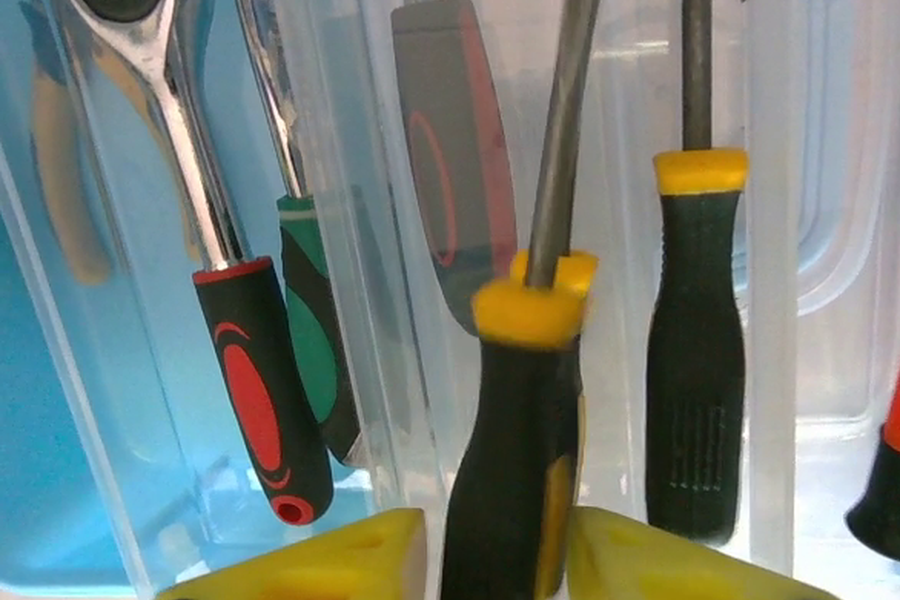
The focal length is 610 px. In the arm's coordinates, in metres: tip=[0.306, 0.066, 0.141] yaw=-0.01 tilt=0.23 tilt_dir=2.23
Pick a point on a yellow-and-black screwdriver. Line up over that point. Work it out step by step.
Yellow-and-black screwdriver: at (507, 461)
Going straight down, the gripper lands at: (497, 537)
Gap right in the picture ≈ 0.002 m
Gap up in the picture ≈ 0.018 m
Picture right, in the arm's axes = (cos(yaw), sin(yaw)) = (cos(-0.01), sin(-0.01)) = (1.000, -0.010)
Picture up, in the arm's axes = (-sin(yaw), cos(yaw)) = (0.010, 1.000)
Move = gap right × picture right + gap up × picture up = 0.002 × (1.000, -0.010) + 0.018 × (0.010, 1.000) = (0.002, 0.018) m
Goal = tip + move = (0.306, 0.066) + (0.002, 0.018) = (0.308, 0.084) m
Distance to move = √(0.002² + 0.018²) = 0.018 m
Lined up before moving (within 0.02 m)? 0.018 < 0.02, so yes
